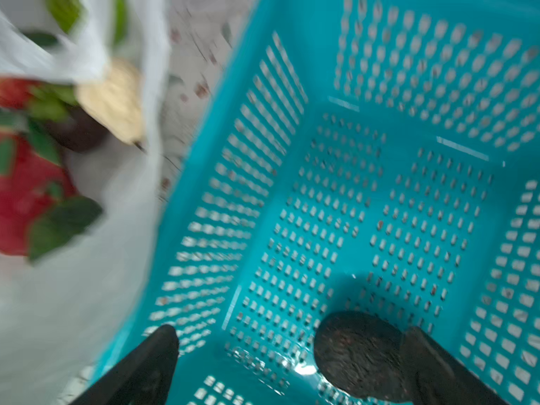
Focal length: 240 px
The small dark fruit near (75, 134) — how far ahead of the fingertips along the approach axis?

~0.207 metres

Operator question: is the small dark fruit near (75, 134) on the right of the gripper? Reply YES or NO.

NO

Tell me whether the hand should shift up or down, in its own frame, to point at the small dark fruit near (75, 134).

up

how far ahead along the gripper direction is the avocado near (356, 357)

~0.047 metres

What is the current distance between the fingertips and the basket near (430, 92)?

~0.203 metres

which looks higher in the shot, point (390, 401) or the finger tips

the finger tips

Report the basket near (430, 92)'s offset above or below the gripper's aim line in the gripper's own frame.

up: 0.081 metres

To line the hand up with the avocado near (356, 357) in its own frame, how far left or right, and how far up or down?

right: 0.048 metres, down: 0.080 metres

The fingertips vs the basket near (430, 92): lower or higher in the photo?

lower

